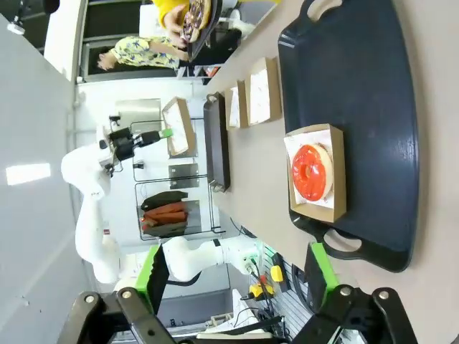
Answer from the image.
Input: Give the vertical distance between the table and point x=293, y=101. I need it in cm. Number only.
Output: 1.6
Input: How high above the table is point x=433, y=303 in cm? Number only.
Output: 0.0
